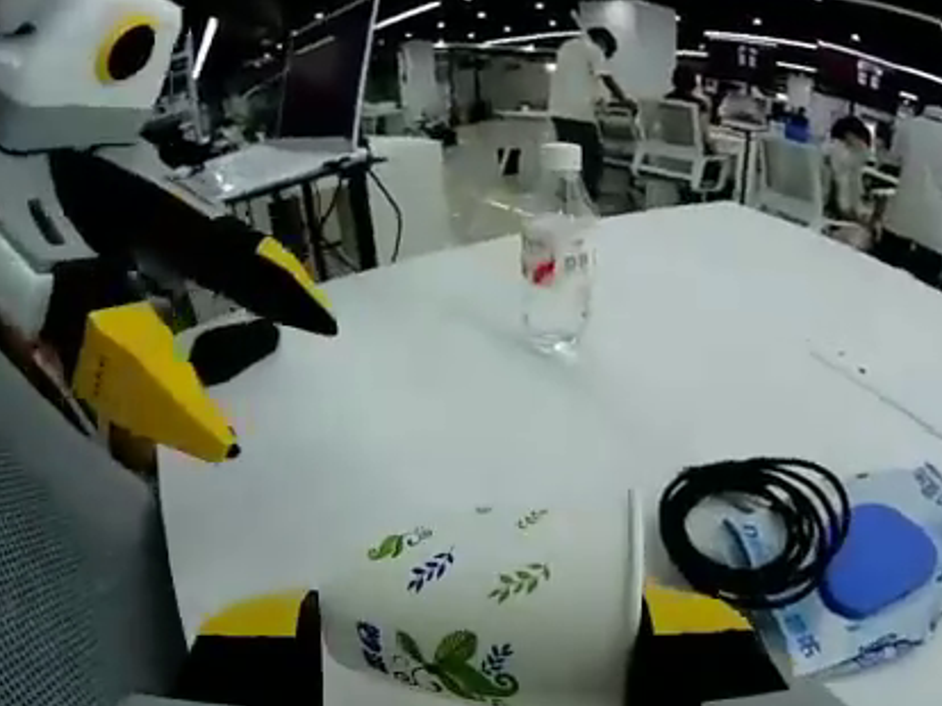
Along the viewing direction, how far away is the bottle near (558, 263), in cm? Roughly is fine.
36 centimeters.

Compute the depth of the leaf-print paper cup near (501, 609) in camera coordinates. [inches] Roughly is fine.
4 inches.

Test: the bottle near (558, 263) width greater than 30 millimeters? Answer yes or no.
Yes.

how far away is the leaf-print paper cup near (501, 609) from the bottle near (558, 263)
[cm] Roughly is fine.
30 centimeters.

